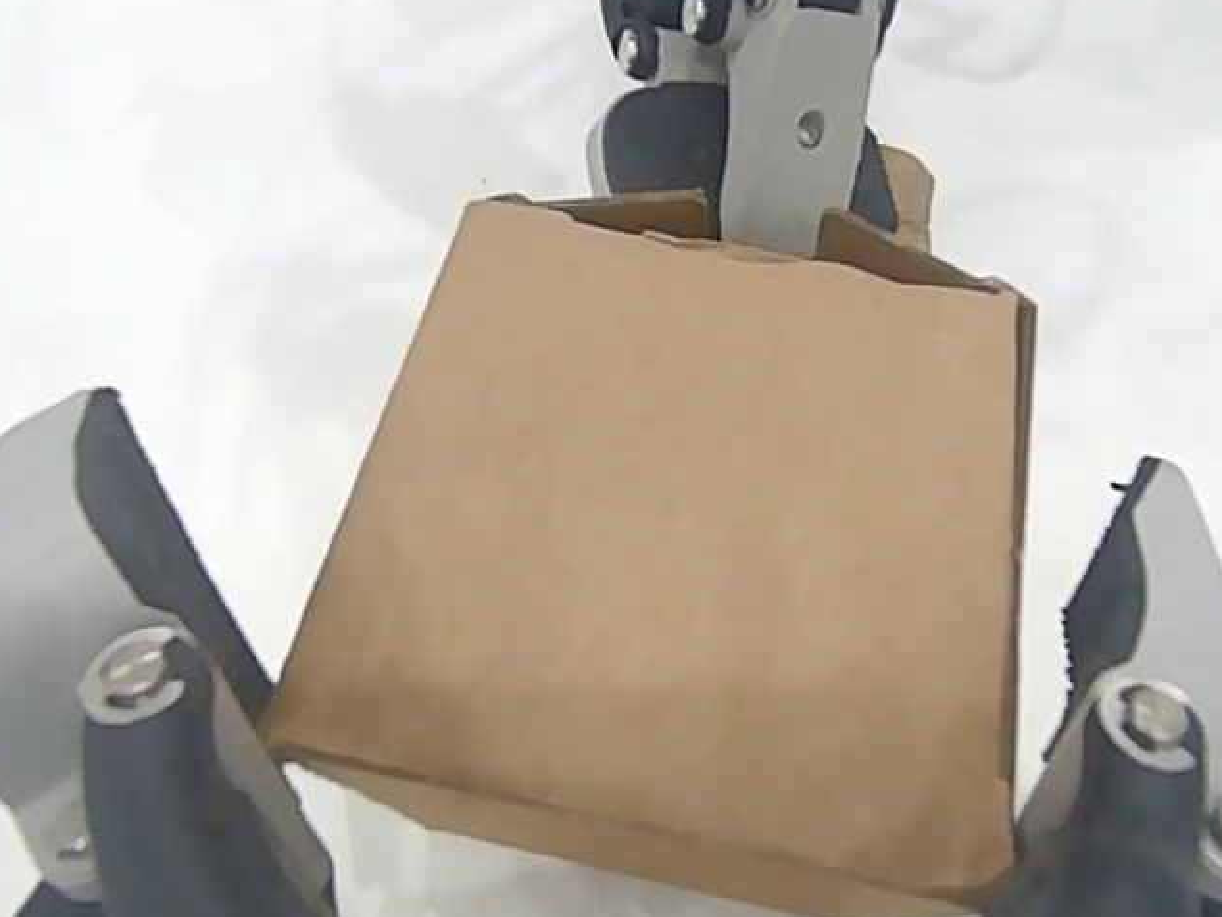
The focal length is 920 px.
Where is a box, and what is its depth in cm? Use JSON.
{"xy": [679, 556], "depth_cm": 10.3}
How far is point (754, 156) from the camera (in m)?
0.151
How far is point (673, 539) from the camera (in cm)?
10.5
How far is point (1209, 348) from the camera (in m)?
0.218
